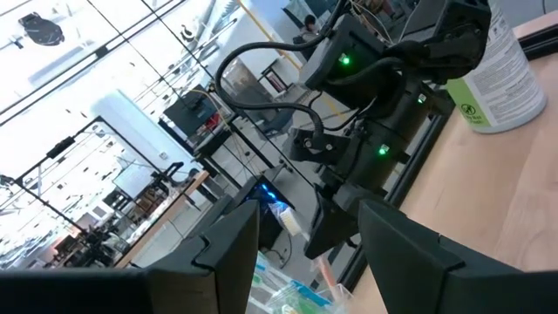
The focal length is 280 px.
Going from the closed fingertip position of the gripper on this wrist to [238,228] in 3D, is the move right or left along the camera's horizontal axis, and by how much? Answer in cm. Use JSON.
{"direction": "left", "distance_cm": 2.2}

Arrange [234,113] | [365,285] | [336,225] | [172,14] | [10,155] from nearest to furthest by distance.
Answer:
1. [336,225]
2. [365,285]
3. [234,113]
4. [10,155]
5. [172,14]

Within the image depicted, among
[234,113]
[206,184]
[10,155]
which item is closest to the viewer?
[206,184]

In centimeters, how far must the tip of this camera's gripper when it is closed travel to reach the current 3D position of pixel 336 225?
18.6

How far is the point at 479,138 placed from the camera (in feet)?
1.56

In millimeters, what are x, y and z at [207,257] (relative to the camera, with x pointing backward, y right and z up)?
(-63, -17, -22)

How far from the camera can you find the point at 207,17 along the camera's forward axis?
17.142 feet

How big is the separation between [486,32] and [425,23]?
0.05 metres

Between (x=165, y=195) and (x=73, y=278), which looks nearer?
(x=73, y=278)

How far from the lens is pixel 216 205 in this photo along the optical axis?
8.299 ft

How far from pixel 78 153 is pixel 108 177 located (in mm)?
439

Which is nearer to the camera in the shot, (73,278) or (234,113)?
(73,278)

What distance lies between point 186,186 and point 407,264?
2.61m

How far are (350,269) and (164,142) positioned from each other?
14.390 ft

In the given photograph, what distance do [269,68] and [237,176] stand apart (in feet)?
11.38

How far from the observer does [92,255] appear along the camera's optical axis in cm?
231.6

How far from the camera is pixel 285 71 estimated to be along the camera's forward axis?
20.098ft

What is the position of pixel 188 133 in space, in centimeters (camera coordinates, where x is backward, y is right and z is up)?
(-296.6, -97.2, 28.2)

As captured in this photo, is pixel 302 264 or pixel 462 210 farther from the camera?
pixel 302 264

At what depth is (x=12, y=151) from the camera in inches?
139.83

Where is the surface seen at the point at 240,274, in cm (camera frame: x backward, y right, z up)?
(-7.8, -1.1, -3.2)

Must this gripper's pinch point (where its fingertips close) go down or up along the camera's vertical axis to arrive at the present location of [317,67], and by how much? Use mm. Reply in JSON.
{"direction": "up", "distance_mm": 99}

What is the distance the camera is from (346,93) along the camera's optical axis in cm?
25.8

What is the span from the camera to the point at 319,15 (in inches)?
177.80

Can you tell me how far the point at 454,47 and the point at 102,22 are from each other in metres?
5.08

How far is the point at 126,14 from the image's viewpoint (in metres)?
4.29

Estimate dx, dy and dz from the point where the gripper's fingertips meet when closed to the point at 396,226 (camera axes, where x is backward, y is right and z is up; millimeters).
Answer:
(30, 22, 0)
